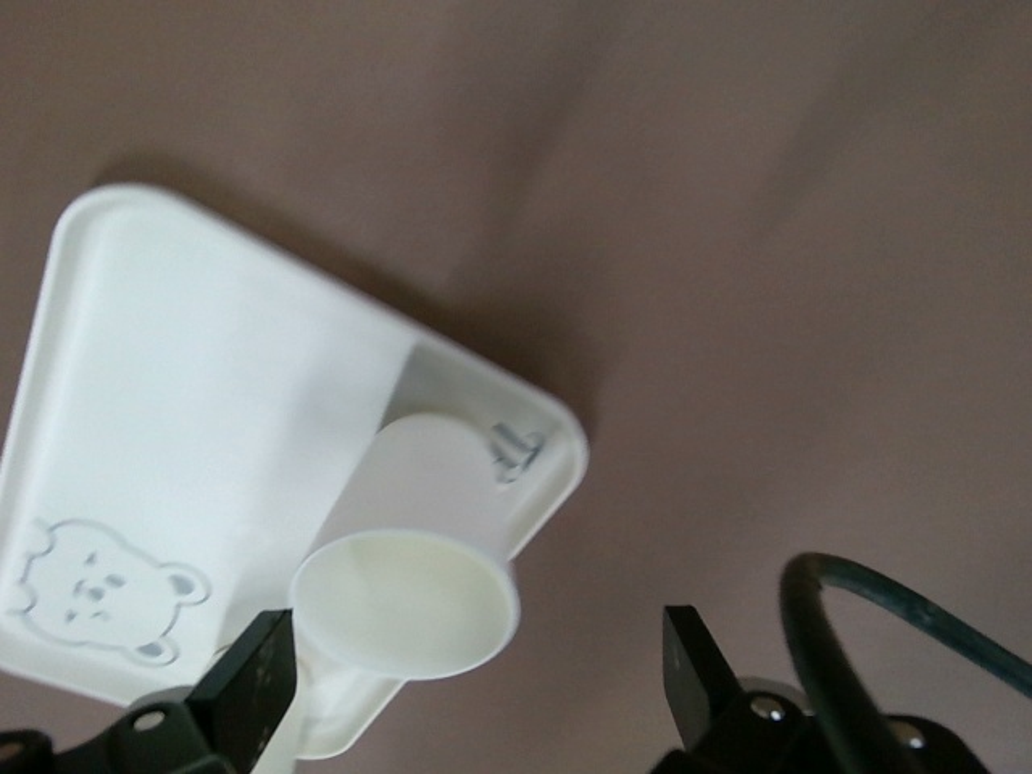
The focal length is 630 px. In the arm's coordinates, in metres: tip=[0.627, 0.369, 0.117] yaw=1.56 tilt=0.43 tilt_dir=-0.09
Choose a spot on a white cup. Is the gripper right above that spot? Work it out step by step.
White cup: pixel (407, 597)
Going straight down, the gripper lands at: (500, 394)
Gap right in the picture ≈ -0.030 m
Gap up in the picture ≈ -0.040 m
Picture right, in the arm's axes = (cos(yaw), sin(yaw)) = (cos(1.56), sin(1.56)) = (0.011, 1.000)
Picture up, in the arm's axes = (-sin(yaw), cos(yaw)) = (-1.000, 0.011)
Move = gap right × picture right + gap up × picture up = -0.030 × (0.011, 1.000) + (-0.040) × (-1.000, 0.011) = (0.040, -0.030) m
Goal = tip + move = (0.627, 0.369) + (0.040, -0.030) = (0.667, 0.339) m
Distance to move = √(0.040² + (-0.030)²) = 0.050 m
Lined up (within 0.02 m)? 0.050 ≥ 0.02, so no
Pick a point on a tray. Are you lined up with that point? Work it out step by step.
Tray: pixel (210, 386)
Going straight down, the gripper lands at: (500, 394)
Gap right in the picture ≈ -0.122 m
Gap up in the picture ≈ 0.003 m
Picture right, in the arm's axes = (cos(yaw), sin(yaw)) = (cos(1.56), sin(1.56)) = (0.011, 1.000)
Picture up, in the arm's axes = (-sin(yaw), cos(yaw)) = (-1.000, 0.011)
Move = gap right × picture right + gap up × picture up = -0.122 × (0.011, 1.000) + 0.003 × (-1.000, 0.011) = (-0.004, -0.122) m
Goal = tip + move = (0.627, 0.369) + (-0.004, -0.122) = (0.623, 0.247) m
Distance to move = √((-0.004)² + (-0.122)²) = 0.122 m
Lined up (within 0.02 m)? 0.122 ≥ 0.02, so no
